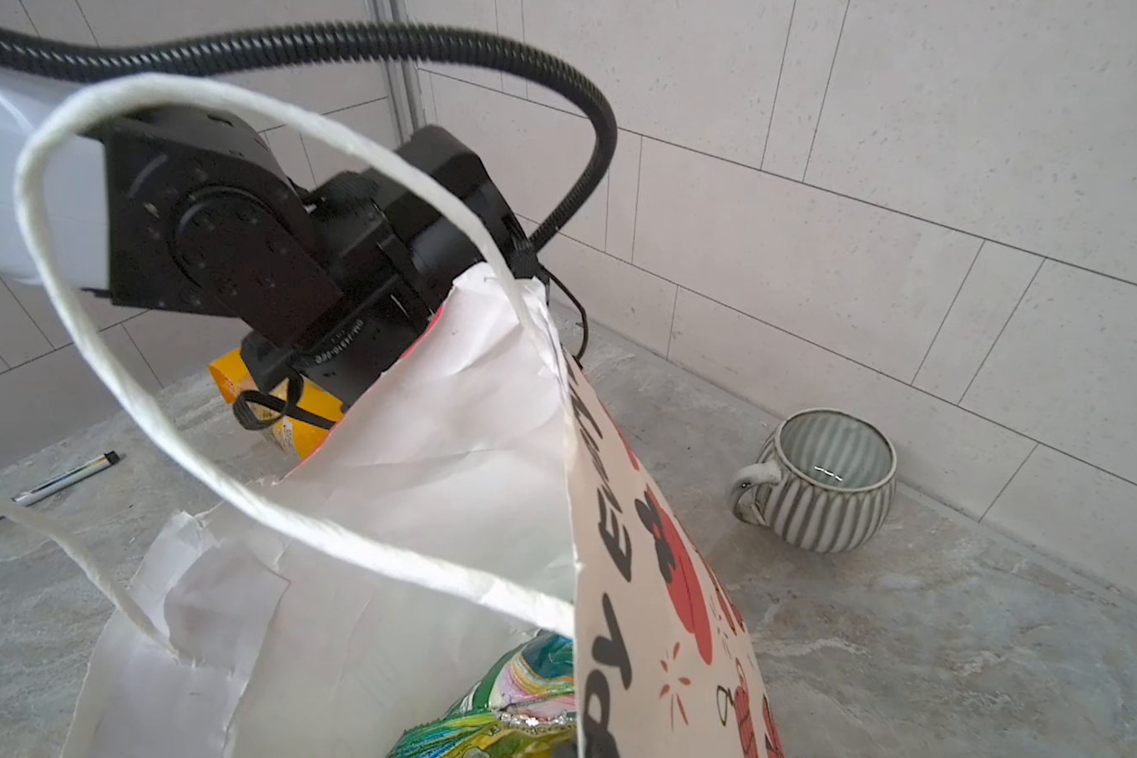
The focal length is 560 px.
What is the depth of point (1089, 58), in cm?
31.5
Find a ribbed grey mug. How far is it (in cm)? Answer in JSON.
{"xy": [819, 486], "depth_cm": 39.7}
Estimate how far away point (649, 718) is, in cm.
9.9
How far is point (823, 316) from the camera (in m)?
0.499
